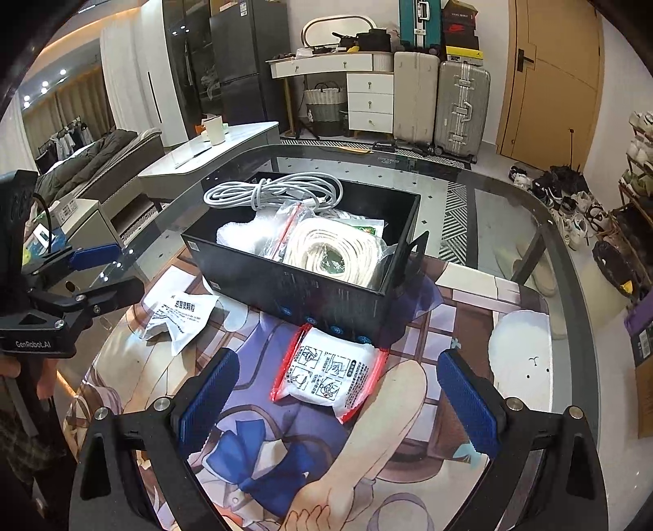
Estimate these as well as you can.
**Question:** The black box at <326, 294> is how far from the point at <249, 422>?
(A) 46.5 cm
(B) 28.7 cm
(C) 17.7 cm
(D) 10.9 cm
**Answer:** D

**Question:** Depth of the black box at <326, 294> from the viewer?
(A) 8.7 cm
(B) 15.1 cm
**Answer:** B

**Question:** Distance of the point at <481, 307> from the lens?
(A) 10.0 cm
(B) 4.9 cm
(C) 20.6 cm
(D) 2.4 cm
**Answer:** C

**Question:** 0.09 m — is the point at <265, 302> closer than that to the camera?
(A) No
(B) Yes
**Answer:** A

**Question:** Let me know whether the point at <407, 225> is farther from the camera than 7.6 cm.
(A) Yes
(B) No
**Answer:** A

